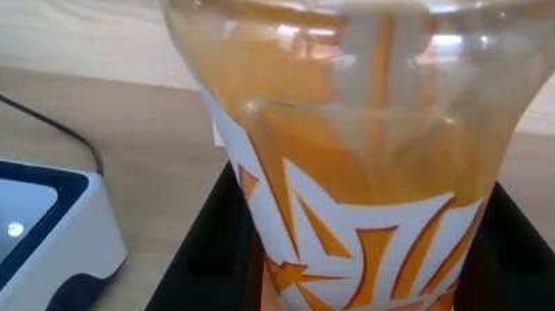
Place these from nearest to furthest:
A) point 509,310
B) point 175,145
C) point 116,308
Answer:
1. point 509,310
2. point 116,308
3. point 175,145

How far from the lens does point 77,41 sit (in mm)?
499

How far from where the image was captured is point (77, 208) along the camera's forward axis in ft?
0.774

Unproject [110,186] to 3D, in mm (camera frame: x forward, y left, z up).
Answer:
(355, 127, -24)

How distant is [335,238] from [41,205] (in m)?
0.209

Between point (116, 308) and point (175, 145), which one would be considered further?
point (175, 145)

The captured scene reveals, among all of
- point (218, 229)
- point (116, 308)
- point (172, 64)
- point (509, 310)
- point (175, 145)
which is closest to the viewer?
point (509, 310)

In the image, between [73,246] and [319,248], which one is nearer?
[319,248]

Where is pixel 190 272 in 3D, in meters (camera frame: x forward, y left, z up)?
(0.082, 0.016, -0.021)

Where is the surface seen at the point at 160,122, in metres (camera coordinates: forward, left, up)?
(0.434, 0.109, 0.031)

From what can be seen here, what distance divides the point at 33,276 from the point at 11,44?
41.5 centimetres

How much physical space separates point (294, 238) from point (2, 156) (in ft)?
1.291

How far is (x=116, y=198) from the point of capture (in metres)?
0.344

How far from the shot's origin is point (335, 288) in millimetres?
82

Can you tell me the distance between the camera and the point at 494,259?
0.080 m

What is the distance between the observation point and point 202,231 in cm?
9.1

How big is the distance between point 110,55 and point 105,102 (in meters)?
0.061

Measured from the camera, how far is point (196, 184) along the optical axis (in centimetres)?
35.5

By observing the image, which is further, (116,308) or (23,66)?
(23,66)

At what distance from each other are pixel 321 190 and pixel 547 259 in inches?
1.75

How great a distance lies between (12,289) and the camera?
20.0 cm

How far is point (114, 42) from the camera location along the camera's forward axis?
0.485 metres

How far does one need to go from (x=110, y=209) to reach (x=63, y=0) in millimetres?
313
